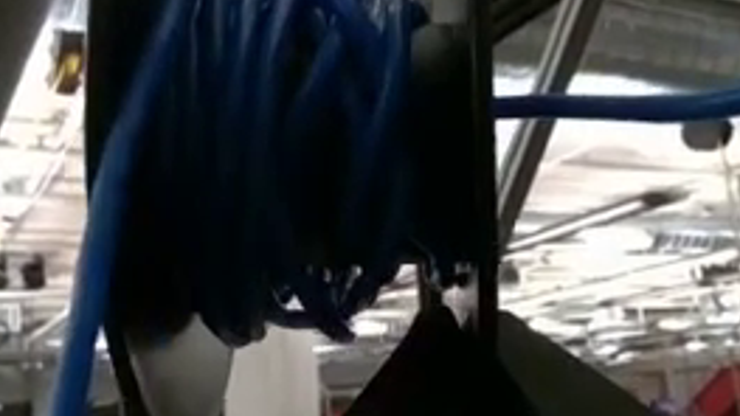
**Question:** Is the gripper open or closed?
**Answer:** Can't tell for sure

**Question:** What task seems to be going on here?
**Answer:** It looks like a blue cable or hose is being wound onto or off a dark reel.

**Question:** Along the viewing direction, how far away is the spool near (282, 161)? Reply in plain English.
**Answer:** Around 4.1 in.

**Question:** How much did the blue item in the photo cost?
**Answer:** The photo can't show that

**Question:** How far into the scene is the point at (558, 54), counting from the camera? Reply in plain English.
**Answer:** Around 25.0 in.

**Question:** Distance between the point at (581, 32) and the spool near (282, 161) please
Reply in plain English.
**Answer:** About 21.9 in, straight-line.

